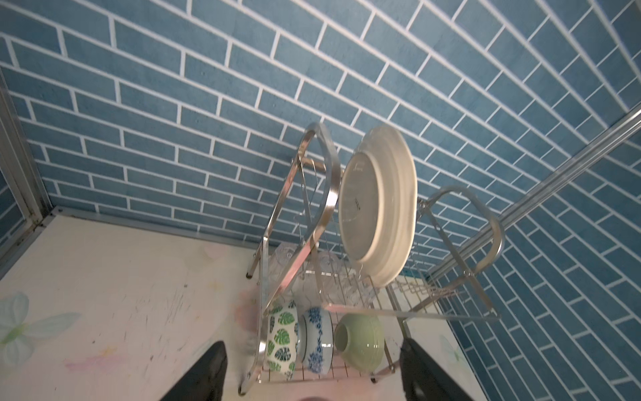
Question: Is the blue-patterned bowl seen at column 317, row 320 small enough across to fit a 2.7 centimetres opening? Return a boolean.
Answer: False

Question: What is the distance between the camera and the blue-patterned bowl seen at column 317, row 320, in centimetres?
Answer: It's about 41.1 centimetres away.

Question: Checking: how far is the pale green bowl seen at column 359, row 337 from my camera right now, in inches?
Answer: That's 17.4 inches.

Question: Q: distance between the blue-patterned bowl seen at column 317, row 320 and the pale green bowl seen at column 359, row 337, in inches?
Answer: About 3.9 inches.

